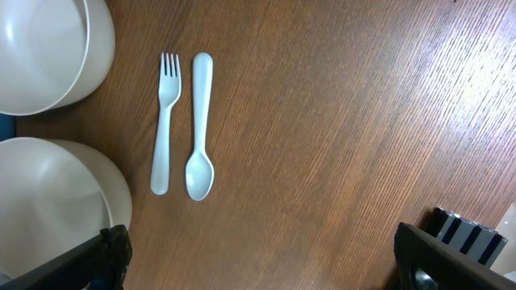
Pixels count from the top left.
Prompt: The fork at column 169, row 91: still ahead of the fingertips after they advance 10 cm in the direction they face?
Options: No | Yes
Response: Yes

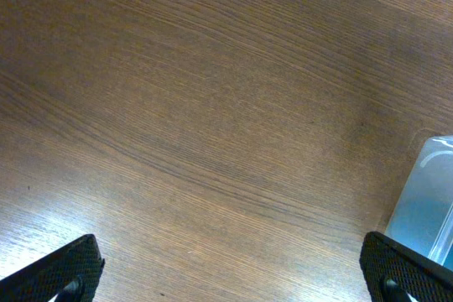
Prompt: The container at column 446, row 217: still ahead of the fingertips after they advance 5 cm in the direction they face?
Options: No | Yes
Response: Yes

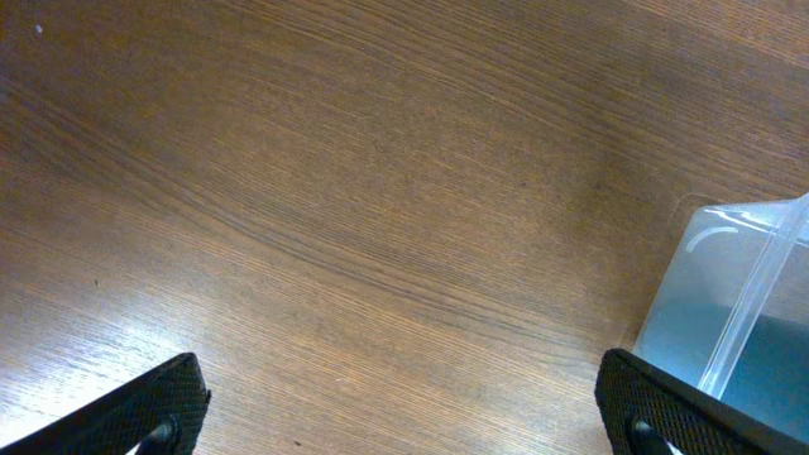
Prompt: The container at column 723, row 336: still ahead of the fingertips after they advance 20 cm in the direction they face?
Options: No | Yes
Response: No

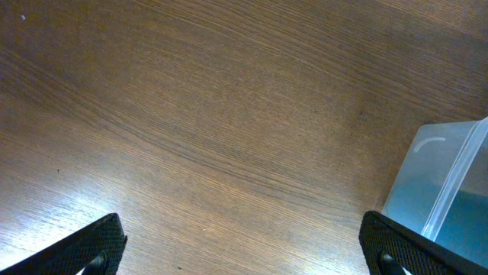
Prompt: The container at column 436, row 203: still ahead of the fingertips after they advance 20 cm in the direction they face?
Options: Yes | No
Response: No

